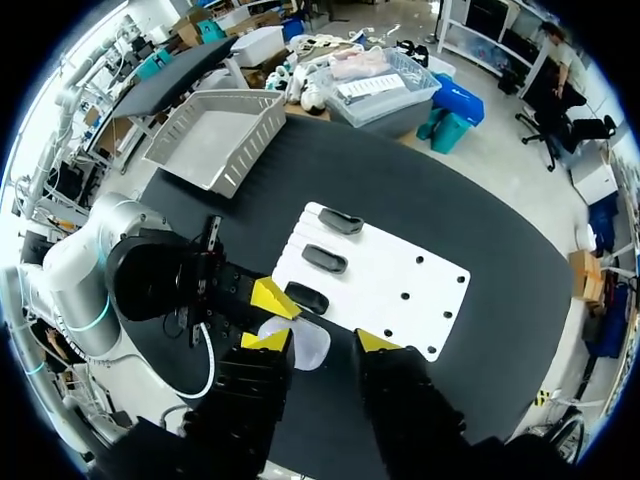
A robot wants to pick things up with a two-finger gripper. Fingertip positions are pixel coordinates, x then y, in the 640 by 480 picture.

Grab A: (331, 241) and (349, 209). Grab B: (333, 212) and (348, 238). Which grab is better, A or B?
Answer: A

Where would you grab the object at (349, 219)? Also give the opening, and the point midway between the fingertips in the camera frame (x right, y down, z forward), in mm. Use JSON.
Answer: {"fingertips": [[334, 238], [347, 211]], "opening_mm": 48, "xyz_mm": [26, -40, 320]}

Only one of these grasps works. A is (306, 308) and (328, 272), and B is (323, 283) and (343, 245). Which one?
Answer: B

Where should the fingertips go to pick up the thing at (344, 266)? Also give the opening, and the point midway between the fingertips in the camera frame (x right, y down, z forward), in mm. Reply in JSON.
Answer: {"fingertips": [[318, 275], [333, 246]], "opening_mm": 48, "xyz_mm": [3, 15, 312]}

